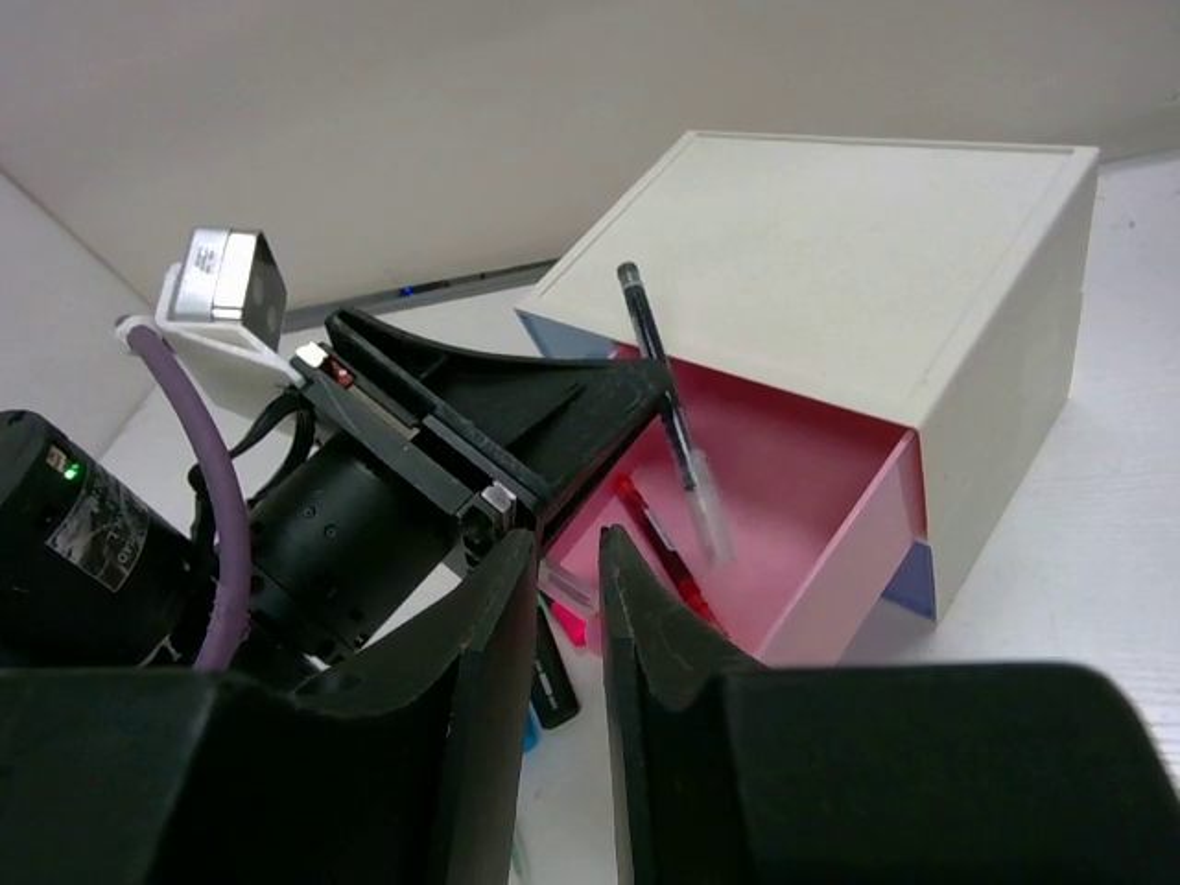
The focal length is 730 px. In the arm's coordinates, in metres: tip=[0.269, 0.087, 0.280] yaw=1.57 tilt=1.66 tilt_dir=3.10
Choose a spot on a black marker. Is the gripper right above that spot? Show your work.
Black marker: at (555, 673)
Going straight down, the gripper lands at: (708, 740)
Offset right in the image ~ -0.118 m
Offset up in the image ~ 0.115 m
Image right, in the arm's axes = (cos(yaw), sin(yaw)) = (cos(1.57), sin(1.57)) = (0.001, 1.000)
Image up, in the arm's axes = (-sin(yaw), cos(yaw)) = (-1.000, 0.001)
Move = offset right * image right + offset up * image up = -0.118 * (0.001, 1.000) + 0.115 * (-1.000, 0.001) = (-0.115, -0.118) m
Target = tip + move = (0.269, 0.087) + (-0.115, -0.118) = (0.154, -0.031) m
Length of the move = sqrt((-0.115)**2 + (-0.118)**2) = 0.165 m
Lined up (within 0.02 m)? 0.165 >= 0.02, so no
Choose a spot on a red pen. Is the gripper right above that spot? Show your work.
Red pen: at (655, 535)
Going straight down, the gripper lands at: (708, 740)
Offset right in the image ~ -0.029 m
Offset up in the image ~ 0.131 m
Image right, in the arm's axes = (cos(yaw), sin(yaw)) = (cos(1.57), sin(1.57)) = (0.001, 1.000)
Image up, in the arm's axes = (-sin(yaw), cos(yaw)) = (-1.000, 0.001)
Move = offset right * image right + offset up * image up = -0.029 * (0.001, 1.000) + 0.131 * (-1.000, 0.001) = (-0.131, -0.029) m
Target = tip + move = (0.269, 0.087) + (-0.131, -0.029) = (0.138, 0.058) m
Length of the move = sqrt((-0.131)**2 + (-0.029)**2) = 0.134 m
Lined up (within 0.02 m)? 0.134 >= 0.02, so no
